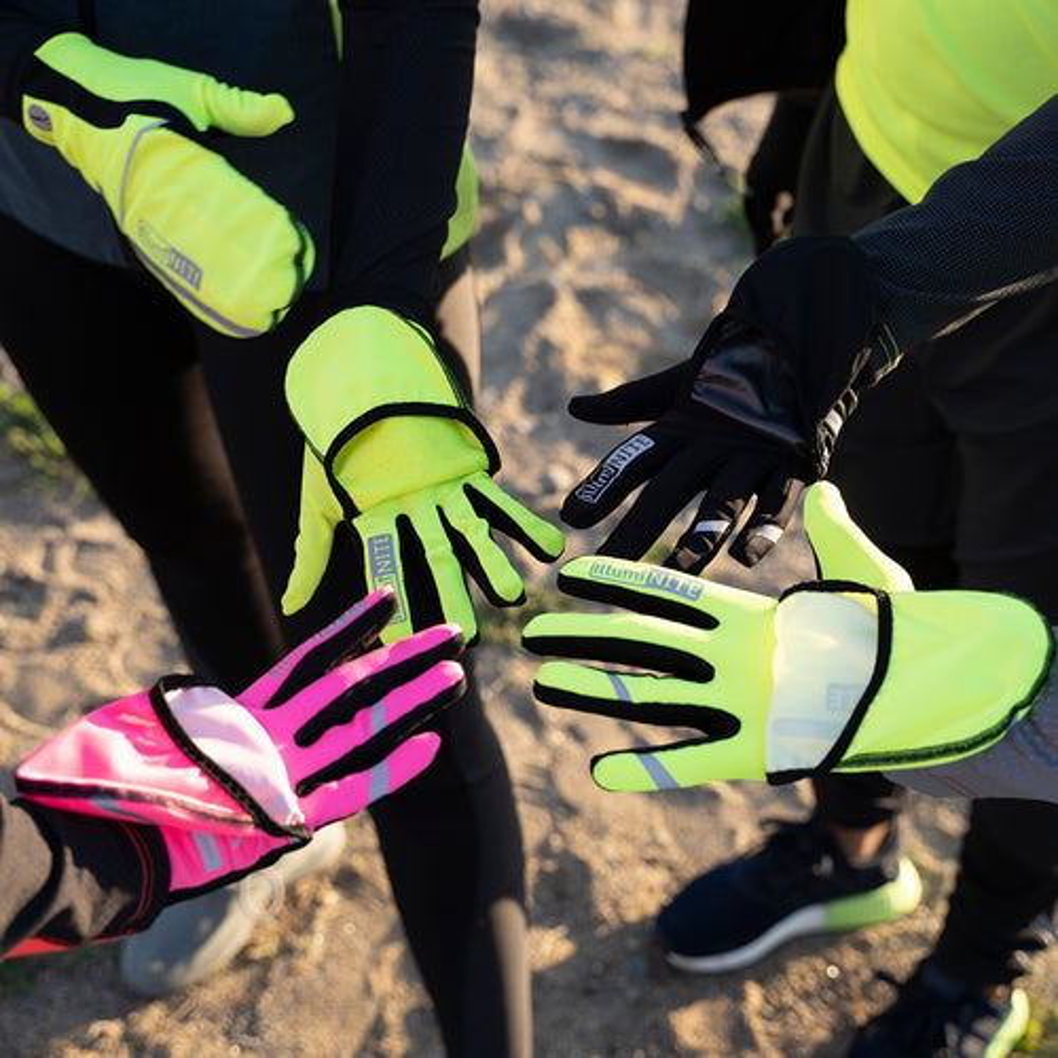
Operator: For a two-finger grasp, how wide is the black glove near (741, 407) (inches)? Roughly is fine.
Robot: 4 inches.
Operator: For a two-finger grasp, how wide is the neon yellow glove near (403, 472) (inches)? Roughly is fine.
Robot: 5 inches.
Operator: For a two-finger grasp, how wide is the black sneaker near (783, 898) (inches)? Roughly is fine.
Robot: 3 inches.
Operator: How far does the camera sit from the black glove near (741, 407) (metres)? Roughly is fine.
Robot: 1.01 metres.
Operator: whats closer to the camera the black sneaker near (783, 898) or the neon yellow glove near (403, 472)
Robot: The neon yellow glove.
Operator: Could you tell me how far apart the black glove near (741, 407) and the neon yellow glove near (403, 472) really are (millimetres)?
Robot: 206 millimetres.
